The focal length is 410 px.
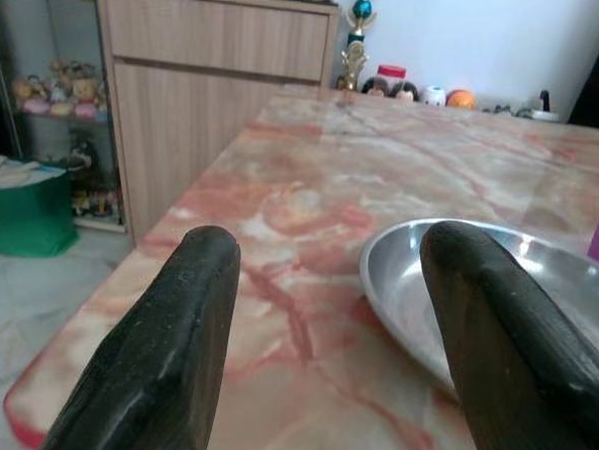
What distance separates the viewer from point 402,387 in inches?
8.50

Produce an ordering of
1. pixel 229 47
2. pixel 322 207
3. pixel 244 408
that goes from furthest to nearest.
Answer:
pixel 229 47
pixel 322 207
pixel 244 408

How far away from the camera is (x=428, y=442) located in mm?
190

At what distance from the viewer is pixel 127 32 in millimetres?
1019

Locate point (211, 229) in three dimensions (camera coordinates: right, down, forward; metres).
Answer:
(-0.021, 0.001, 0.098)

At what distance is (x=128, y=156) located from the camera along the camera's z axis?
1.197 m

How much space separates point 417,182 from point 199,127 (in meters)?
0.799

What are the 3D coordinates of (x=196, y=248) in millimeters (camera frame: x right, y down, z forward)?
(-22, 5, 86)

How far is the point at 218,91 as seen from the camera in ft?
3.506

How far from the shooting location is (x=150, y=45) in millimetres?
1029

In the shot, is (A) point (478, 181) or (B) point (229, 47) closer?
(A) point (478, 181)

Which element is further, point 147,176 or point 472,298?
point 147,176

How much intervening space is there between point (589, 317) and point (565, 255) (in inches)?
1.86

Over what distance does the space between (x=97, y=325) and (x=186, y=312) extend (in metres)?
0.201

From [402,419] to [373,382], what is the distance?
0.024 m

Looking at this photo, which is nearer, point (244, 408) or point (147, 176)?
point (244, 408)

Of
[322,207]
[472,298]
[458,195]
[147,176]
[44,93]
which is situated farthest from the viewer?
[44,93]

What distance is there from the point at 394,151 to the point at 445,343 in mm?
516

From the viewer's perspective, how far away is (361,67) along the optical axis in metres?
1.443

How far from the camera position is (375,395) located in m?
0.210

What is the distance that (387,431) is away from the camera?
193 mm

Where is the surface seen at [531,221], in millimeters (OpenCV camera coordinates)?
(242, -3, 420)

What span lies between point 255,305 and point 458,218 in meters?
0.243
